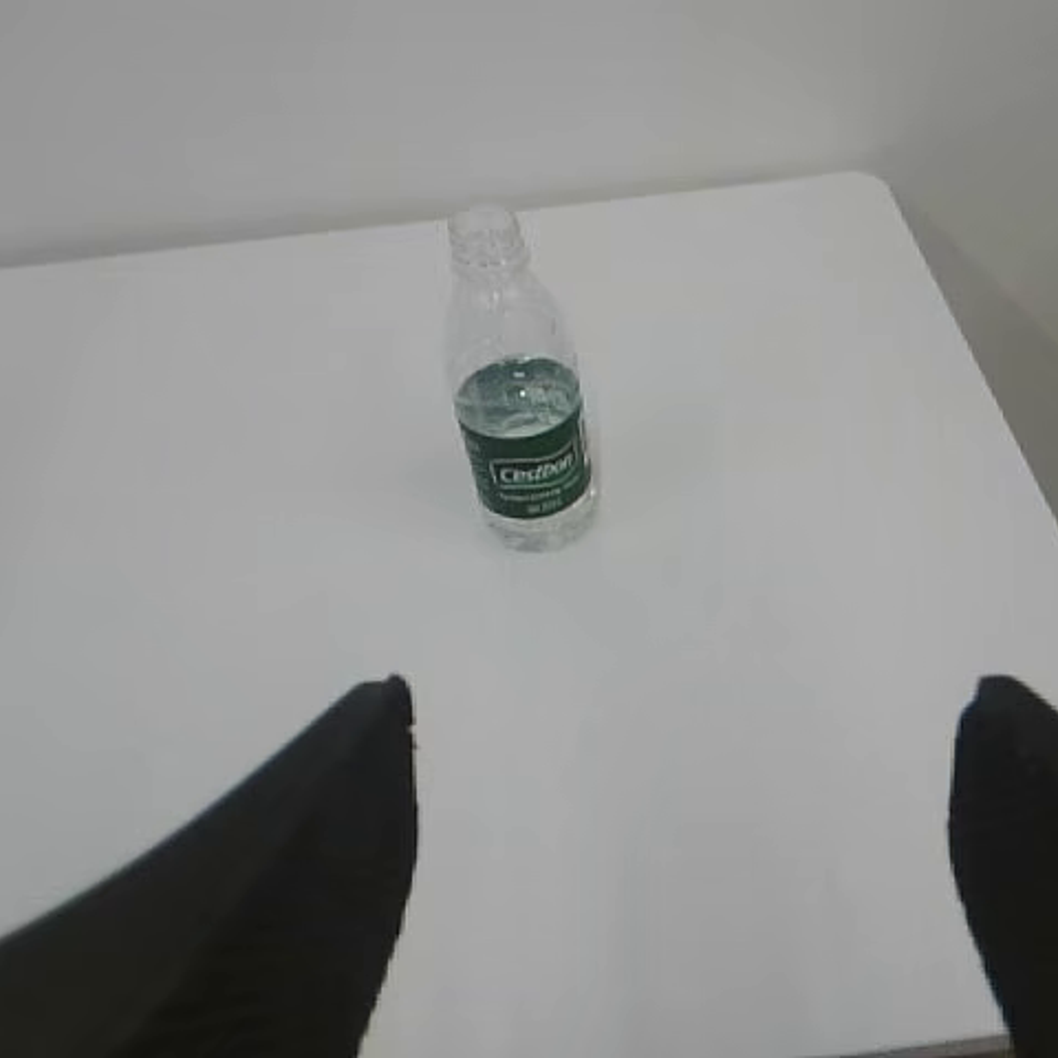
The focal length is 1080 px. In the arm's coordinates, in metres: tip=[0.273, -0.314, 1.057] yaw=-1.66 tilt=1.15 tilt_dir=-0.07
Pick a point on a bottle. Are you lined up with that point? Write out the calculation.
Bottle: pixel (516, 386)
Where the gripper would land if it went straight down: below the image
Error right in the image ≈ -0.072 m
Error up in the image ≈ 0.281 m
Image right, in the arm's axes = (cos(yaw), sin(yaw)) = (cos(-1.66), sin(-1.66)) = (-0.089, -0.996)
Image up, in the arm's axes = (-sin(yaw), cos(yaw)) = (0.996, -0.089)
Move = error right * image right + error up * image up = -0.072 * (-0.089, -0.996) + 0.281 * (0.996, -0.089) = (0.286, 0.047) m
Goal = tip + move = (0.273, -0.314) + (0.286, 0.047) = (0.559, -0.267) m
Length of the move = sqrt(0.286^2 + 0.047^2) = 0.290 m
Lined up (within 0.02 m)? 0.290 >= 0.02, so no
